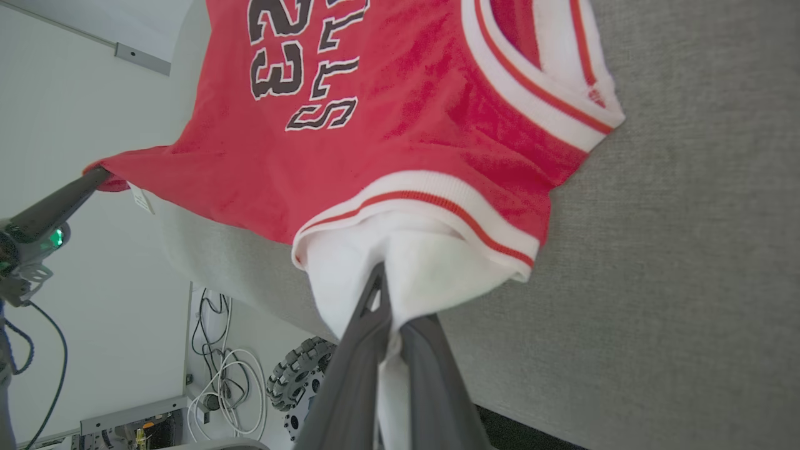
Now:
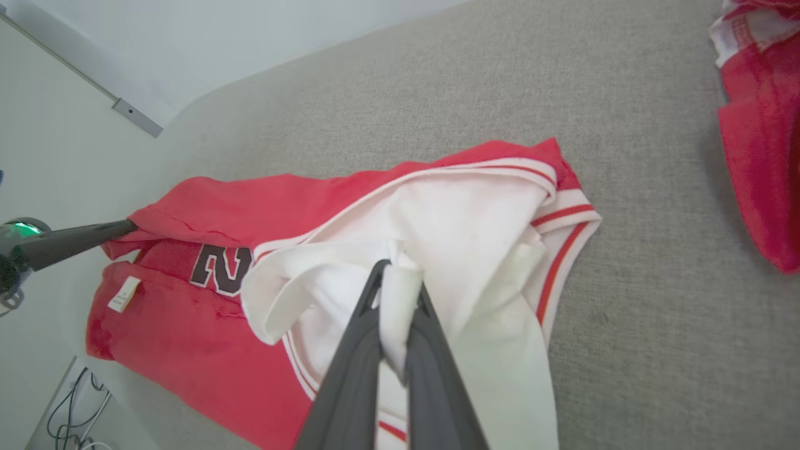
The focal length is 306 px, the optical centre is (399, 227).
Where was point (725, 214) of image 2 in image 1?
out of view
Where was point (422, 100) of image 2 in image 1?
out of view
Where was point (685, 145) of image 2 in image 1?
out of view
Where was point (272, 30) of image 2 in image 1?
out of view
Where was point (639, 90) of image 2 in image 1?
out of view
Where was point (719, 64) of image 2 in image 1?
out of view
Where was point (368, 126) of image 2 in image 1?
out of view
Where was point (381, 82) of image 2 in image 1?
out of view
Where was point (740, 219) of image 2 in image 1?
out of view
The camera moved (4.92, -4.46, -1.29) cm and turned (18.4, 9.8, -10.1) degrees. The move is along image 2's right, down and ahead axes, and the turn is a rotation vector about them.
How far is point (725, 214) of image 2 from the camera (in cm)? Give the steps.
Match in image 1: out of view, so can't triangulate
Estimated depth ≈ 12.1 cm
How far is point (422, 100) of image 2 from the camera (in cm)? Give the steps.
Match in image 1: out of view, so can't triangulate
Estimated depth ≈ 23.0 cm
